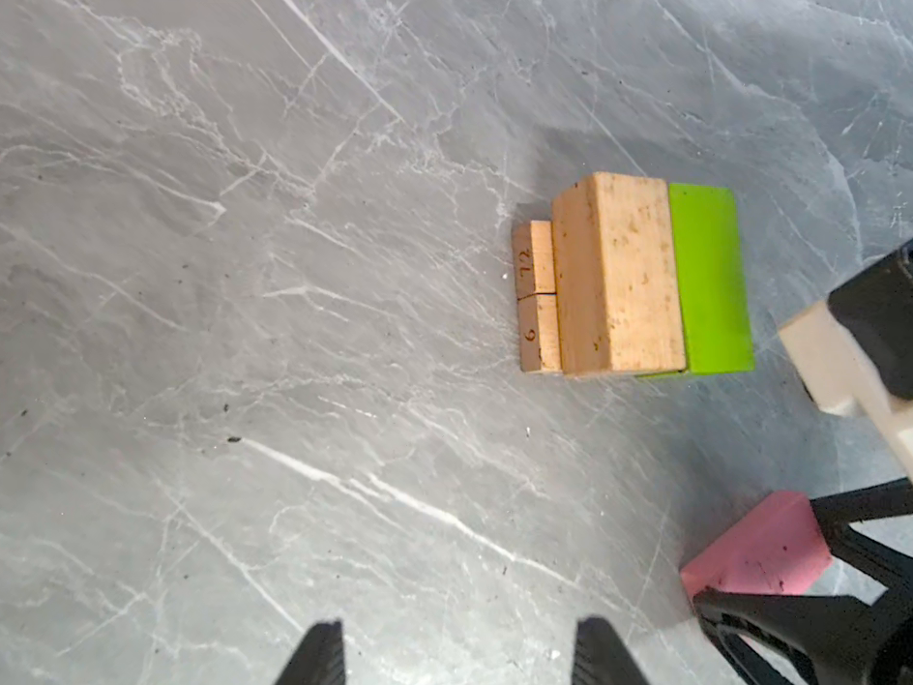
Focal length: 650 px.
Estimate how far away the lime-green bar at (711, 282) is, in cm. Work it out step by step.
Real span: about 6.0 cm
Opposite edges: (702, 186), (721, 372)
Span in pixels = sqrt((721 - 702)^2 + (372 - 186)^2) = 187 px
Distance = focal length * real span / span in pixels = 650 * 6.0 / 187 = 20.9 cm
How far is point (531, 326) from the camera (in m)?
0.229
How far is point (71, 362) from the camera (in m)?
0.180
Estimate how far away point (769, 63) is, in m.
0.320
